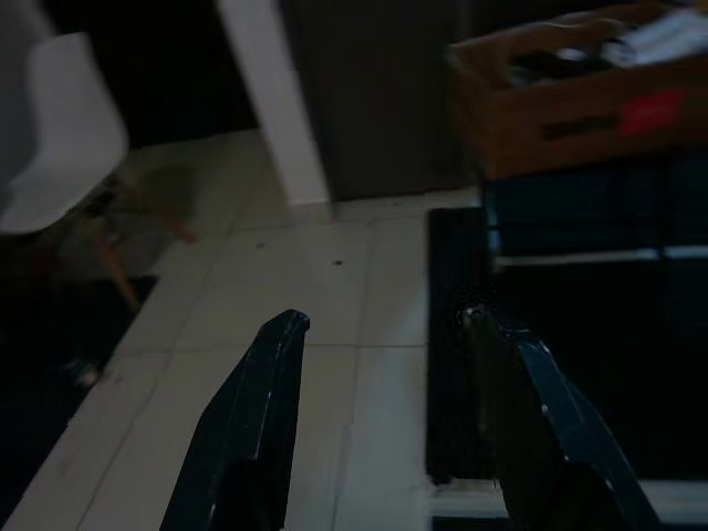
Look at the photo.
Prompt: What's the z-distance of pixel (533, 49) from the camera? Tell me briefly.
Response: Somewhere near 98.5 centimeters.

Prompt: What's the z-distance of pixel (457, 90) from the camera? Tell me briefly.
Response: Somewhere near 95.9 centimeters.

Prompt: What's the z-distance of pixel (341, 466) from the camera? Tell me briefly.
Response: Somewhere near 92.8 centimeters.

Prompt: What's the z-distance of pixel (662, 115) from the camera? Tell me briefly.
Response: Somewhere near 80.9 centimeters.

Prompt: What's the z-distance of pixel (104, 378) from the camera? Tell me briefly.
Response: Somewhere near 123.0 centimeters.

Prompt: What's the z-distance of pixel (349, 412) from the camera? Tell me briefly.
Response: Somewhere near 101.2 centimeters.

